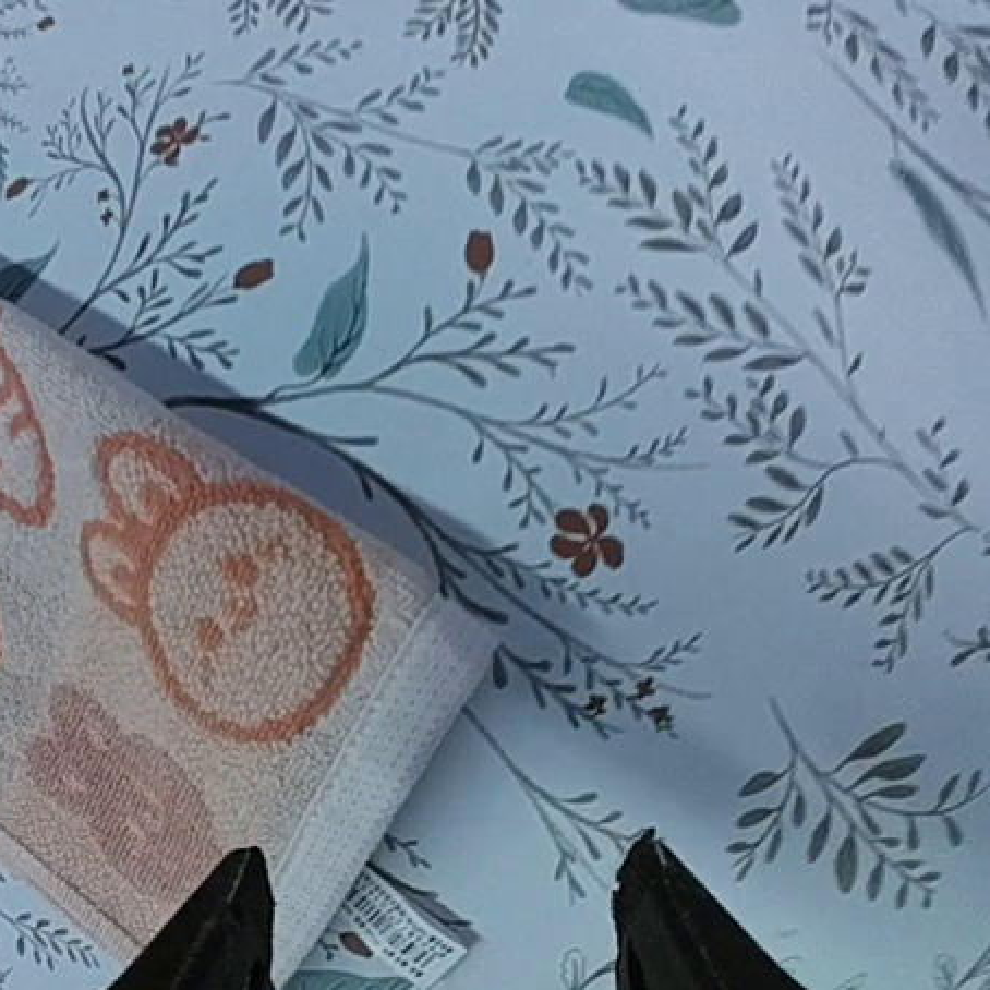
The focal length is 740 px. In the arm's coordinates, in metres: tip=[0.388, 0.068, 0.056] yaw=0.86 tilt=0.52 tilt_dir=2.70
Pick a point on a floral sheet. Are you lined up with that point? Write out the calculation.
Floral sheet: pixel (690, 310)
Spot straight below the gripper: (481, 774)
Gap right in the picture: about 0.045 m
Gap up in the picture: about 0.093 m
Picture right, in the arm's axes = (cos(yaw), sin(yaw)) = (cos(0.86), sin(0.86)) = (0.652, 0.758)
Picture up, in the arm's axes = (-sin(yaw), cos(yaw)) = (-0.758, 0.652)
Move = gap right * picture right + gap up * picture up = 0.045 * (0.652, 0.758) + 0.093 * (-0.758, 0.652) = (-0.041, 0.095) m
Target = tip + move = (0.388, 0.068) + (-0.041, 0.095) = (0.347, 0.163) m
Length of the move = sqrt((-0.041)^2 + 0.095^2) = 0.103 m
Lined up (within 0.02 m)? 0.103 >= 0.02, so no
